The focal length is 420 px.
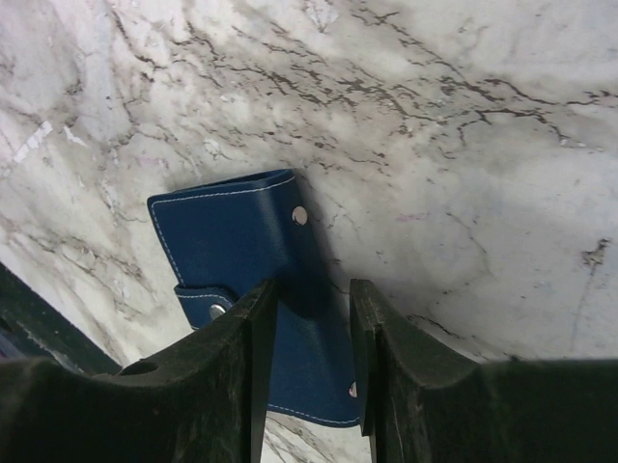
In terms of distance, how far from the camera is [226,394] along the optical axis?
80mm

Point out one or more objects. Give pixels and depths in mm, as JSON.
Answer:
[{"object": "blue cover", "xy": [232, 231], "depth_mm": 154}]

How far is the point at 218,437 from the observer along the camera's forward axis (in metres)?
0.074

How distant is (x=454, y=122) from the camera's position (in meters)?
0.109

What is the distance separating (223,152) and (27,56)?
4.95 inches

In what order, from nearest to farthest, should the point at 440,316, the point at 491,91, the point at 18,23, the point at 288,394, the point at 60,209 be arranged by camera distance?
1. the point at 491,91
2. the point at 440,316
3. the point at 288,394
4. the point at 18,23
5. the point at 60,209

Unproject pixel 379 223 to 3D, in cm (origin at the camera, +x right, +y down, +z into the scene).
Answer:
(2.3, -0.3, 13.5)

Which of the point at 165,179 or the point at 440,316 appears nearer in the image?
the point at 440,316

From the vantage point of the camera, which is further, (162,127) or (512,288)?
(162,127)

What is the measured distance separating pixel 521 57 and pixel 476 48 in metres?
0.011

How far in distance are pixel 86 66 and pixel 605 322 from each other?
217mm

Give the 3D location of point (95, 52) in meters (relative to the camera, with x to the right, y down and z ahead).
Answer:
(-0.089, -0.075, 0.180)

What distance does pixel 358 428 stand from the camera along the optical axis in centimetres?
18.8

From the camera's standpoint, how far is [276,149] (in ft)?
0.482

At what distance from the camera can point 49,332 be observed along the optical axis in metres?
0.376

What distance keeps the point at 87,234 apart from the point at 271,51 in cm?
18.0

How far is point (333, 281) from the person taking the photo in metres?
0.158

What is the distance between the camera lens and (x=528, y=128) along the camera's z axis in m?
0.099
